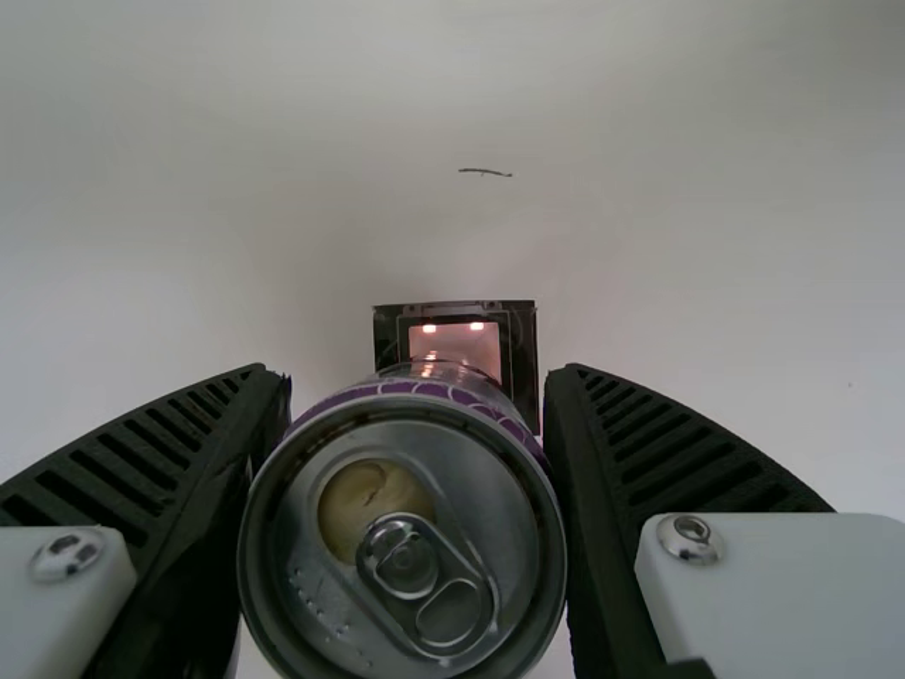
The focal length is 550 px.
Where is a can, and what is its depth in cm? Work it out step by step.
Location: (400, 555)
Opposite edges: (243, 519), (560, 519)
Size in pixels = 560 - 243 = 317 px
Actual size ≈ 5.4 cm
Distance = focal length * actual size / size in pixels = 550 * 5.4 / 317 = 9.4 cm
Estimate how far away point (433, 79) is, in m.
0.237
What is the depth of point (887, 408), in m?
0.240
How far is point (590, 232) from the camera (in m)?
0.238
